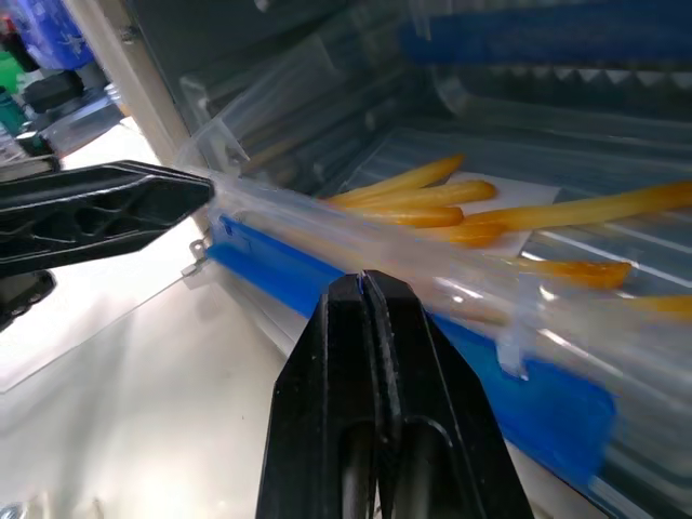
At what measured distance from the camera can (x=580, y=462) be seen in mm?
79

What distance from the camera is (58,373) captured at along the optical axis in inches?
11.11

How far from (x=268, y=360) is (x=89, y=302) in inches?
7.36

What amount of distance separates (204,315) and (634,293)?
9.40 inches

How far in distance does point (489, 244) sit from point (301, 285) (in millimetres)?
101

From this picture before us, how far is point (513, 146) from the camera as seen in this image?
250 mm

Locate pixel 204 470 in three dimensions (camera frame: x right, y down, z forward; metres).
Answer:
(-0.062, 0.099, 0.197)

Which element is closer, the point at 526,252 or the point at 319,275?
the point at 319,275

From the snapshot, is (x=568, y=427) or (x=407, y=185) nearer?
(x=568, y=427)

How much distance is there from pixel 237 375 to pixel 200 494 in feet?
0.205

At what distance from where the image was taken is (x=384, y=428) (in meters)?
0.060

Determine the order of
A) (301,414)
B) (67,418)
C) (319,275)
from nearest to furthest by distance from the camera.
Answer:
1. (301,414)
2. (319,275)
3. (67,418)

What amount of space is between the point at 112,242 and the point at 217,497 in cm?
12.5

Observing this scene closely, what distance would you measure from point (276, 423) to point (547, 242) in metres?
0.165

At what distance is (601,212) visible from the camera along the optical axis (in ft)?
0.611

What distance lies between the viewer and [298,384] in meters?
0.065

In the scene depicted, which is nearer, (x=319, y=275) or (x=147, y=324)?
(x=319, y=275)

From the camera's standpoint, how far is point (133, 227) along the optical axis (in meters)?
0.127

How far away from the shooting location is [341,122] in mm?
276

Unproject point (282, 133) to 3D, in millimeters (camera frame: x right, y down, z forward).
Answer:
(-32, -72, 246)

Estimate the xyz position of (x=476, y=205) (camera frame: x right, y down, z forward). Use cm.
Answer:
(7.1, -2.7, 21.9)

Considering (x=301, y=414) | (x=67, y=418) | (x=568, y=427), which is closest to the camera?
(x=301, y=414)

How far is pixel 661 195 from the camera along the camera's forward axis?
178 mm
